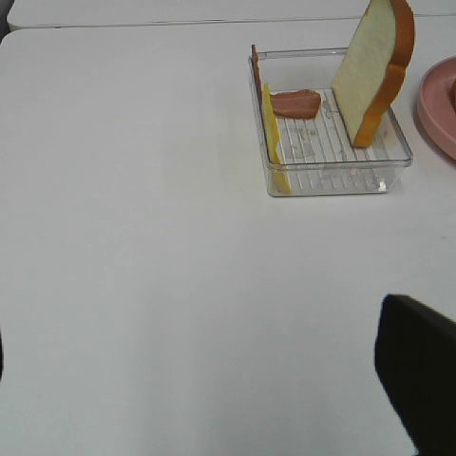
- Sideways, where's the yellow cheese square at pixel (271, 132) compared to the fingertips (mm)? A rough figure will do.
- 89 millimeters right
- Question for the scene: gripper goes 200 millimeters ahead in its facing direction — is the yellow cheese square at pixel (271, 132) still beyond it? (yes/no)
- Yes
